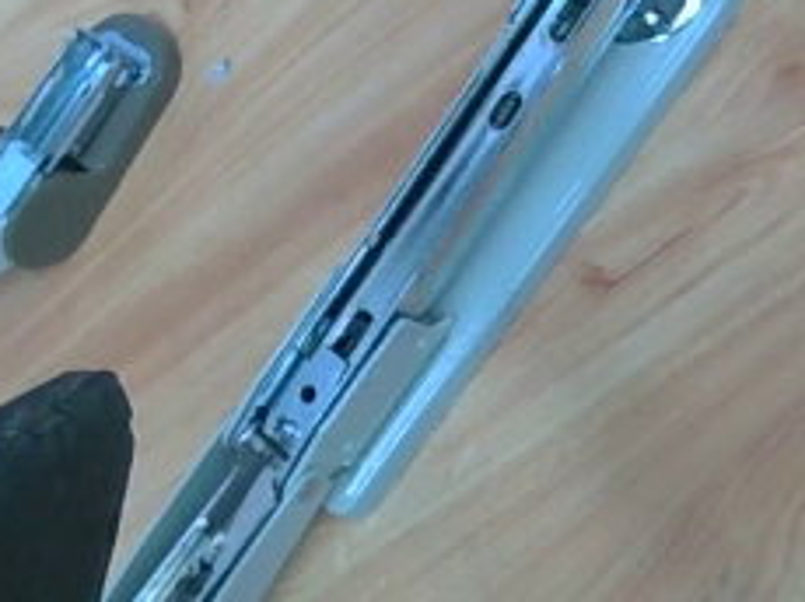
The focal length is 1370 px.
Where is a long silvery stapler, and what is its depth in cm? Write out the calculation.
Pixel: (624, 8)
Opposite edges: (267, 371), (405, 467)
Apparent size = sqrt((405 - 267)**2 + (467 - 371)**2) = 168 px
True size ~ 3.7 cm
Depth = focal length * true size / apparent size = 1370 * 3.7 / 168 = 30.2 cm
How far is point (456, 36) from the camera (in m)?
0.317
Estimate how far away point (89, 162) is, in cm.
33.1
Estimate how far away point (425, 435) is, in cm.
30.0
